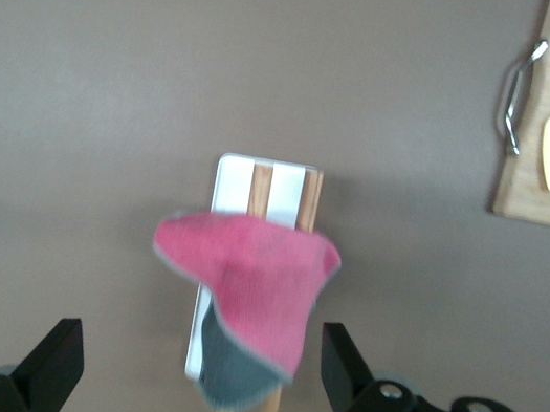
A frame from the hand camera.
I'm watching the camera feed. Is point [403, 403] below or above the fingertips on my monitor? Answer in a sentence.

Point [403, 403] appears below the fingertips in the picture.

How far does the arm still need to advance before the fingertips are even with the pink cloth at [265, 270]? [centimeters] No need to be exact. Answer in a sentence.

The fingertips would draw level with the pink cloth at [265, 270] after a forward move of 13 cm.

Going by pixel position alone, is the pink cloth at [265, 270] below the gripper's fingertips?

Nope.

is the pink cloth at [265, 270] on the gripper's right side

yep

